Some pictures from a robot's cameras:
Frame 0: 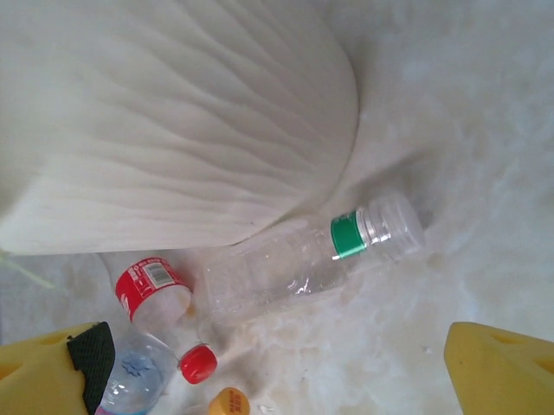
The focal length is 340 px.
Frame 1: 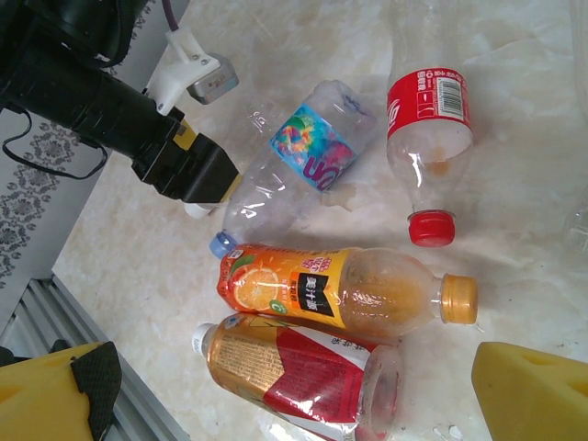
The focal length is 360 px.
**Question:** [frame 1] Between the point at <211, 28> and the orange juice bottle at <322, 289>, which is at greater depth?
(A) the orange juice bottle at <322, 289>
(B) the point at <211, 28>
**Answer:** B

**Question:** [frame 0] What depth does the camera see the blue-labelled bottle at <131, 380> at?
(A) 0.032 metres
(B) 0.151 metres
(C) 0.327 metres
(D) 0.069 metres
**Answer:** C

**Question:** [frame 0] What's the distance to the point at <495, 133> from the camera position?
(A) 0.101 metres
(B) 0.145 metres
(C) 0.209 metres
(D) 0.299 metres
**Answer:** C

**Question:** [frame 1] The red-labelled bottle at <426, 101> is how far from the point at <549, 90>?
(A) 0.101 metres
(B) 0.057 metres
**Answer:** A

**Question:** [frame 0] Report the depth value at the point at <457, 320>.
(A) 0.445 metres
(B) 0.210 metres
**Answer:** B

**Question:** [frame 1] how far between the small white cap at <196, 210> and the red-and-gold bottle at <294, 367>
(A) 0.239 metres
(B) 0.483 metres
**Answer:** A

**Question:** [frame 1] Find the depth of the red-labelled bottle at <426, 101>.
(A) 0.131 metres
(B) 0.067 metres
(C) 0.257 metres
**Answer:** C

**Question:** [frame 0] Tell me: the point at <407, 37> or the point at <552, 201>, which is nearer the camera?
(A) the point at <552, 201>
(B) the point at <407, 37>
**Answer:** A

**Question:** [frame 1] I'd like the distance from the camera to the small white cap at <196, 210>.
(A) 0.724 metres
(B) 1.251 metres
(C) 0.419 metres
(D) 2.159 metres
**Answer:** C

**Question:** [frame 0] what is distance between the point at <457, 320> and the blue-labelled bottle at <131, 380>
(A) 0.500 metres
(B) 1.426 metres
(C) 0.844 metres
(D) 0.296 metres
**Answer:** D

